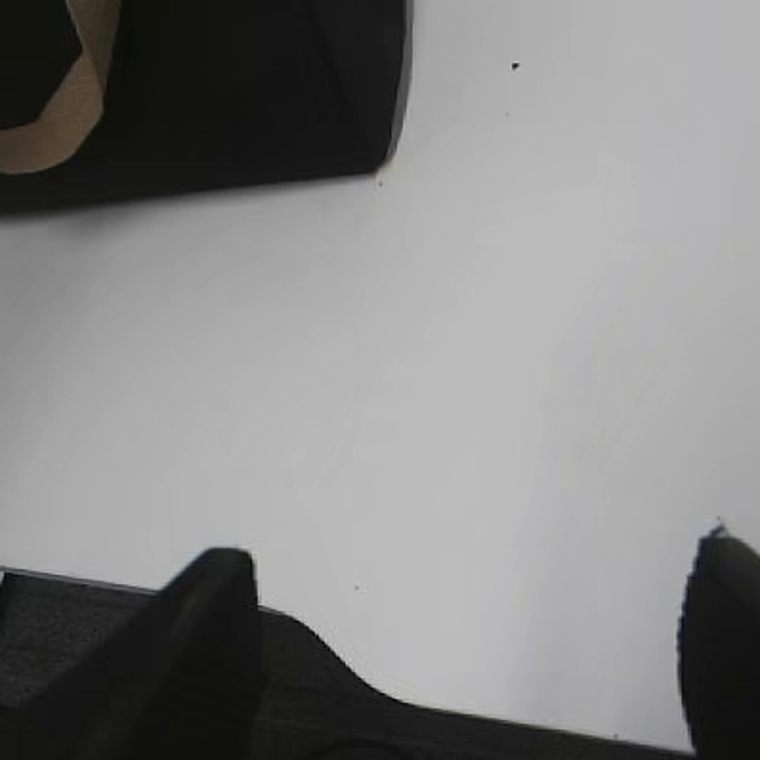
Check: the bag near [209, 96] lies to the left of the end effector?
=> yes
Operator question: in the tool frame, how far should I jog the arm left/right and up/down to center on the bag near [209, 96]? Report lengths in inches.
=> It's 3.7 inches to the left and 1.5 inches up.
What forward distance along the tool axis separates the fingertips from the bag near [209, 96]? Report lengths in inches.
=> About 10.9 inches along the axis.
